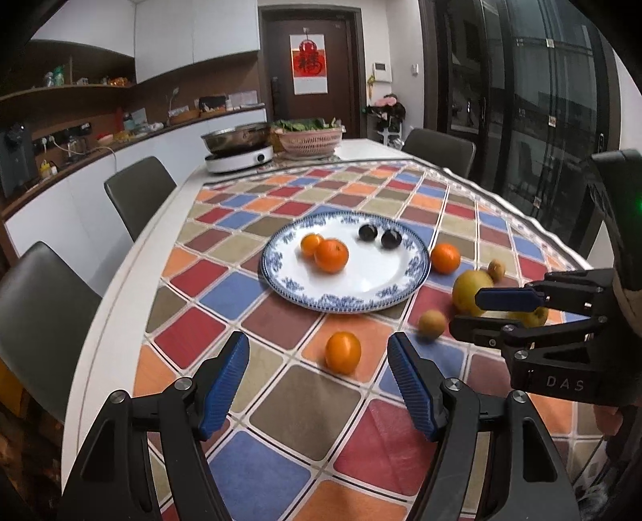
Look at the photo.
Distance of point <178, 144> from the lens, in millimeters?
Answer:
It's roughly 1513 millimeters from the lens.
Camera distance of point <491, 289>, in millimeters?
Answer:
Its depth is about 156 millimeters.
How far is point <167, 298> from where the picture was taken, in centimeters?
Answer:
Close to 28.1 centimeters.
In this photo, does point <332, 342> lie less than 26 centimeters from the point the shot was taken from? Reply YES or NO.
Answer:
YES
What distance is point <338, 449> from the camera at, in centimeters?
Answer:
Point <338, 449> sits about 14.5 centimeters away.
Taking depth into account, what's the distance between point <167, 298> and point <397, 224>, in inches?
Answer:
Approximately 13.8 inches.
